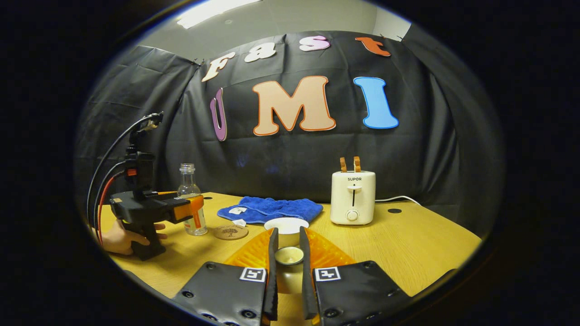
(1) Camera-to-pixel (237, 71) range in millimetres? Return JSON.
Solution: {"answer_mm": 675}
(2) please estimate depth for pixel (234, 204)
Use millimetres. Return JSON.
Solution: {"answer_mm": 599}
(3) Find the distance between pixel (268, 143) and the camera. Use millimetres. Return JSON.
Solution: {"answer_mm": 644}
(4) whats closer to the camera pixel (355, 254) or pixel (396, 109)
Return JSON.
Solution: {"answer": "pixel (355, 254)"}
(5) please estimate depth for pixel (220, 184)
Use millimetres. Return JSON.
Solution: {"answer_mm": 774}
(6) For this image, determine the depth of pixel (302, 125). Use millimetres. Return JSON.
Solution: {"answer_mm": 587}
